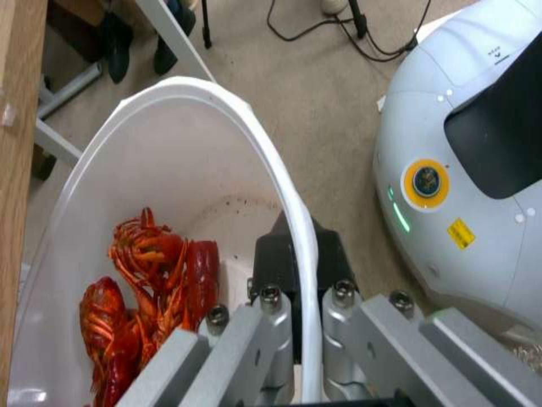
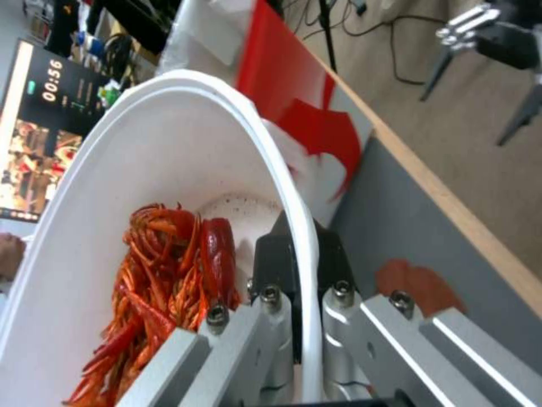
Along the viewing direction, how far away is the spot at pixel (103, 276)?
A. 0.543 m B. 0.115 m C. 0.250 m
C
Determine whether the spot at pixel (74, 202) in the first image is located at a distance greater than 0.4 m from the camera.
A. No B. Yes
A
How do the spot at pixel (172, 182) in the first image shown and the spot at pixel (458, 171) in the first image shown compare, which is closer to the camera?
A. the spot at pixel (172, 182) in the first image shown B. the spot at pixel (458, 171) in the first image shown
A
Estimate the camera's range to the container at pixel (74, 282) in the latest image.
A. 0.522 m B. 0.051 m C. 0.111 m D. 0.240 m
D
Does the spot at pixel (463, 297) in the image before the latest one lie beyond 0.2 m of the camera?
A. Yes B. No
A
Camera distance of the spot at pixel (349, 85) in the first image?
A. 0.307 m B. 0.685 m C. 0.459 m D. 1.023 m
D
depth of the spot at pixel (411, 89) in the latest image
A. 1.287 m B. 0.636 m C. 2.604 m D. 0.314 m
A
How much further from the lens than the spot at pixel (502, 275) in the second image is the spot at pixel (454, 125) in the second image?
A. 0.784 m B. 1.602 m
A
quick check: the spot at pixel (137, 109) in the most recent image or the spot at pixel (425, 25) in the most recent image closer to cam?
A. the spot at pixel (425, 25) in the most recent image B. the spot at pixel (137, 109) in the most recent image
B
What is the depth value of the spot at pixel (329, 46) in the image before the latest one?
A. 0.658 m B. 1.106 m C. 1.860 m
B
